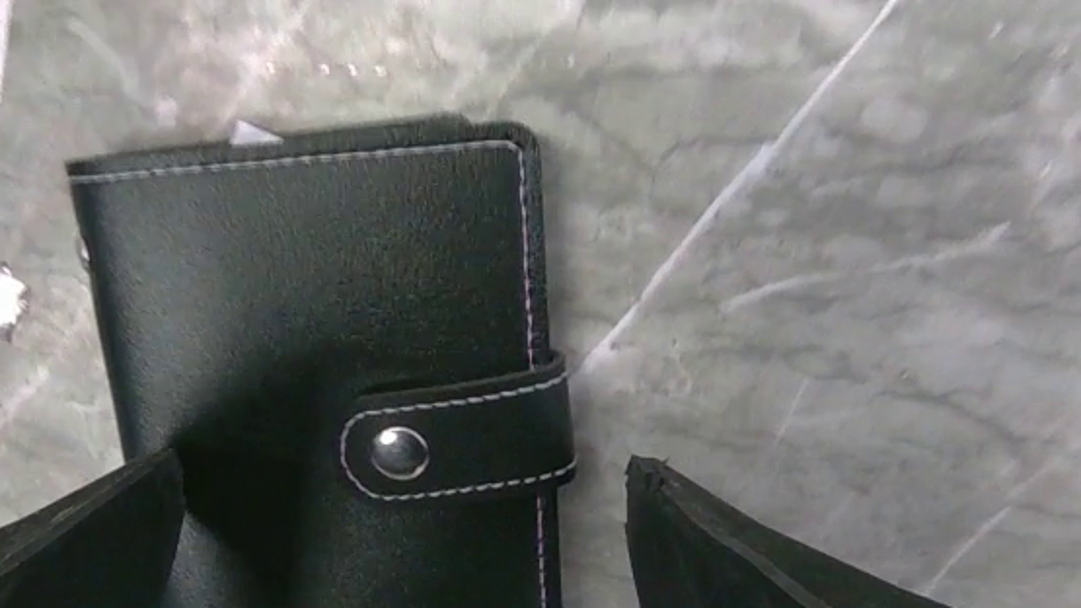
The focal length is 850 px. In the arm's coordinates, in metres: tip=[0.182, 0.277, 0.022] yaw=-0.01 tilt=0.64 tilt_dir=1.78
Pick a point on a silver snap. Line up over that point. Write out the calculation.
Silver snap: pixel (400, 456)
Going straight down, the gripper lands at: (397, 472)
Gap right in the picture ≈ 0.001 m
Gap up in the picture ≈ 0.005 m
Picture right, in the arm's axes = (cos(yaw), sin(yaw)) = (cos(-0.01), sin(-0.01)) = (1.000, -0.010)
Picture up, in the arm's axes = (-sin(yaw), cos(yaw)) = (0.010, 1.000)
Move = gap right × picture right + gap up × picture up = 0.001 × (1.000, -0.010) + 0.005 × (0.010, 1.000) = (0.001, 0.005) m
Target = tip + move = (0.182, 0.277) + (0.001, 0.005) = (0.183, 0.282) m
Distance to move = √(0.001² + 0.005²) = 0.005 m
Lined up before the move (within 0.02 m)? 0.005 < 0.02, so yes
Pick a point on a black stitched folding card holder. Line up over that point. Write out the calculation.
Black stitched folding card holder: pixel (320, 264)
Going straight down, the gripper lands at: (397, 472)
Gap right in the picture ≈ -0.012 m
Gap up in the picture ≈ 0.037 m
Picture right, in the arm's axes = (cos(yaw), sin(yaw)) = (cos(-0.01), sin(-0.01)) = (1.000, -0.010)
Picture up, in the arm's axes = (-sin(yaw), cos(yaw)) = (0.010, 1.000)
Move = gap right × picture right + gap up × picture up = -0.012 × (1.000, -0.010) + 0.037 × (0.010, 1.000) = (-0.012, 0.037) m
Target = tip + move = (0.182, 0.277) + (-0.012, 0.037) = (0.170, 0.314) m
Distance to move = √((-0.012)² + 0.037²) = 0.039 m
Lined up before the move (within 0.02 m)? 0.039 ≥ 0.02, so no
